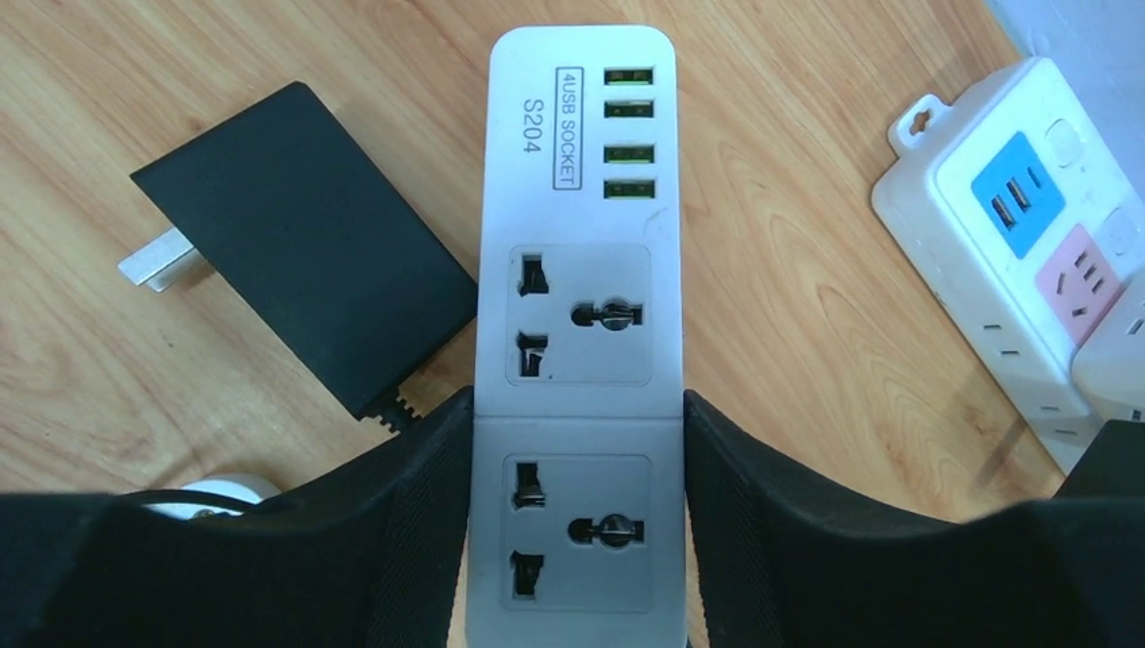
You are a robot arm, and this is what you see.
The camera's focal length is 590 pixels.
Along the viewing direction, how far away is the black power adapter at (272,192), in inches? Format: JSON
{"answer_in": 5.3}
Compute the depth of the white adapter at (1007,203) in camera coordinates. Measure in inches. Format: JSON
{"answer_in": 7.9}
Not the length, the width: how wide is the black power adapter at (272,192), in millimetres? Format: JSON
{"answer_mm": 43}
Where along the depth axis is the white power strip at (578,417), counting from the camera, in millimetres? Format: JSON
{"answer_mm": 129}
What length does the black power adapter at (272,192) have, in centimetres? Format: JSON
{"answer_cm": 7.0}
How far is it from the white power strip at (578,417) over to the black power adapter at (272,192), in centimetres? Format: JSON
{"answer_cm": 8.8}
